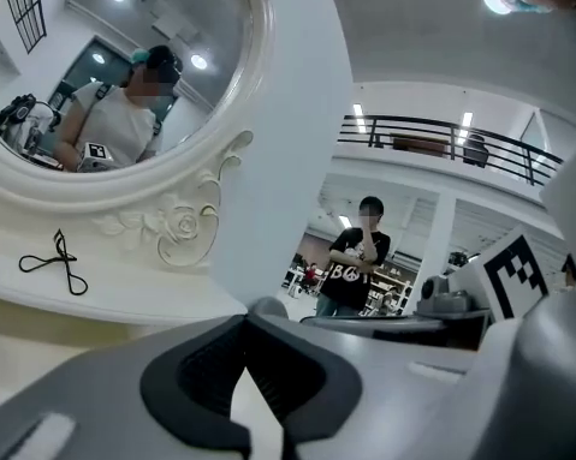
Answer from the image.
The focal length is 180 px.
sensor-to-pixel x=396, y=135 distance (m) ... 2.74
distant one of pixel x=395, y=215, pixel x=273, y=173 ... pixel x=395, y=215
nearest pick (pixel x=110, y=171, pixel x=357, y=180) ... pixel x=110, y=171
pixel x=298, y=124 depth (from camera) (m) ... 0.54
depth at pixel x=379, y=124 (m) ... 2.94
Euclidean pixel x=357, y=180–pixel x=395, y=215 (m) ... 1.45
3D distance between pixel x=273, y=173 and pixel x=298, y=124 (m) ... 0.20
